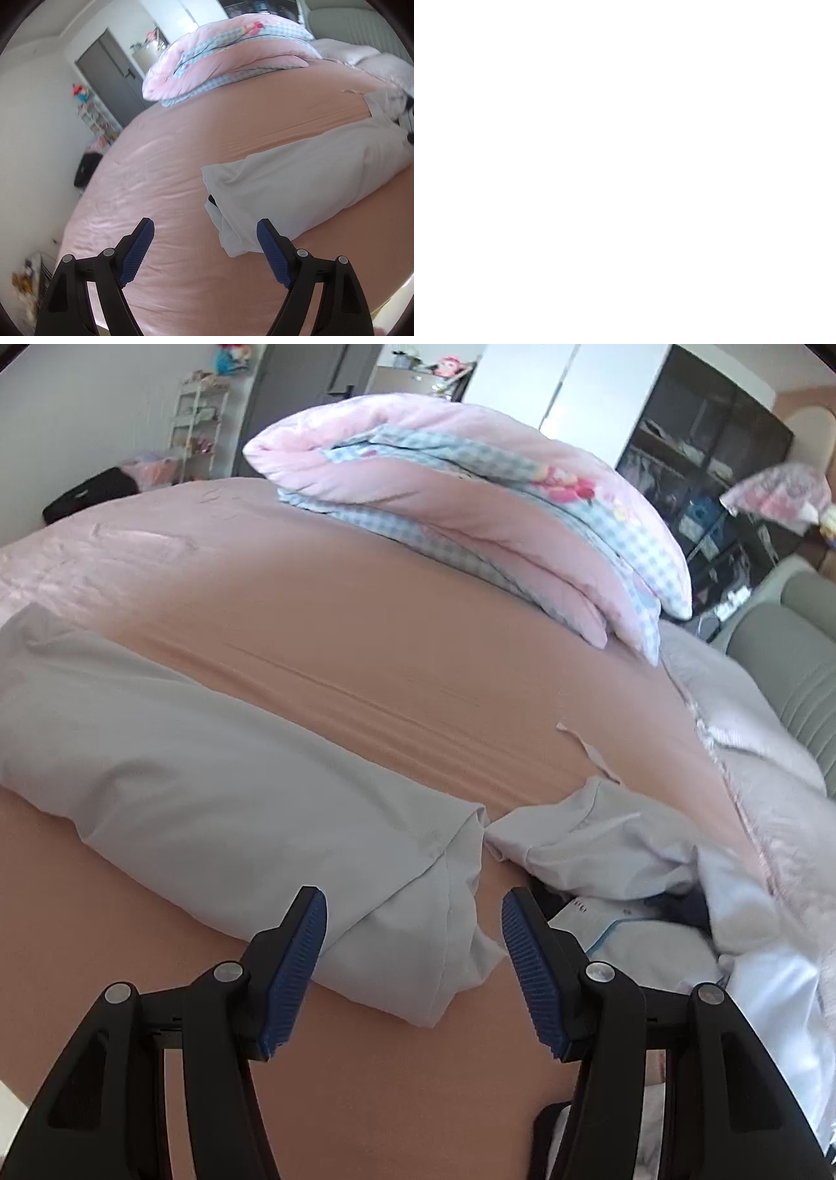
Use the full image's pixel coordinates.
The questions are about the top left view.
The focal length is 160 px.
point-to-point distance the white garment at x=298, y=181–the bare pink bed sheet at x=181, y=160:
295 mm
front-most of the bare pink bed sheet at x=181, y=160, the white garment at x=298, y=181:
the white garment
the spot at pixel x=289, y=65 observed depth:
536 mm
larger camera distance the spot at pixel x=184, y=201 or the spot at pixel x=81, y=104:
the spot at pixel x=81, y=104
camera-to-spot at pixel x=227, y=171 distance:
199 mm
